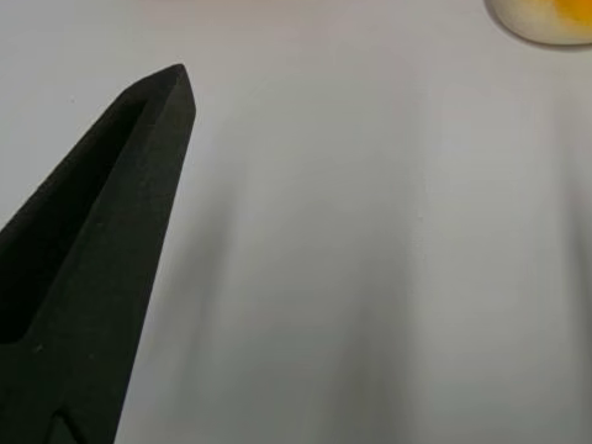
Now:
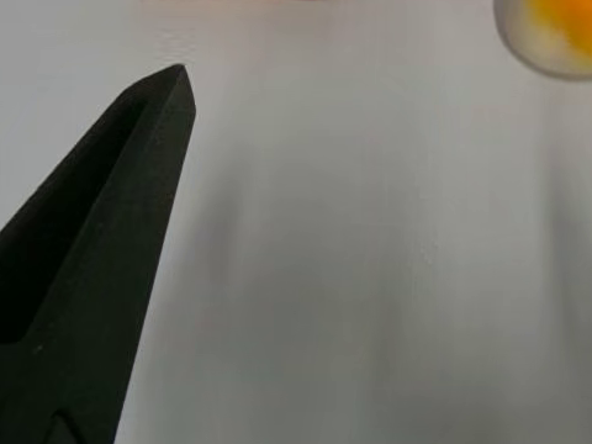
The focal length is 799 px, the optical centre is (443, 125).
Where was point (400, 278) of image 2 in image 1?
[392, 226]
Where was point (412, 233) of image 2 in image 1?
[404, 186]
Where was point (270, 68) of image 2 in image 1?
[261, 42]
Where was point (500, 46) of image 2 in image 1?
[490, 23]
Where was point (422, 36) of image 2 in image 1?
[412, 14]
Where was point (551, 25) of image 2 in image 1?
out of view
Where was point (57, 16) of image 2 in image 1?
out of view
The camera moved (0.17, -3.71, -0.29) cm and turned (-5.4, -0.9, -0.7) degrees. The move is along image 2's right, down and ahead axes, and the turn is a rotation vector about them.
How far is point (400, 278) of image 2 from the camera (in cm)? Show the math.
Match in image 1: (392, 226)
Lens distortion: small
Without the rotation = (392, 226) rotated by (5.4, 0.9, 0.7) degrees = (404, 150)
Shift in y = 150 - 278 = -128 px
Pixels from centre = 150 - 125 = 25 px
Depth = (focal length × move down - pixels from centre × move ahead) / shift = (799 × (-3.71) - 25 × (-0.29)) / (-128) = (-2964.29 - (-7.25)) / (-128) = -2957.04 / (-128) = 23.1 cm
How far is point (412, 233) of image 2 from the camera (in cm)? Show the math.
Match in image 1: (404, 186)
Lens distortion: small
Without the rotation = (404, 186) rotated by (5.4, 0.9, 0.7) degrees = (416, 110)
Shift in y = 110 - 233 = -123 px
Pixels from centre = 110 - 125 = -15 px
Depth = (focal length × move down - pixels from centre × move ahead) / shift = (799 × (-3.71) - (-15) × (-0.29)) / (-123) = (-2964.29 - 4.35) / (-123) = -2968.64 / (-123) = 24.1 cm
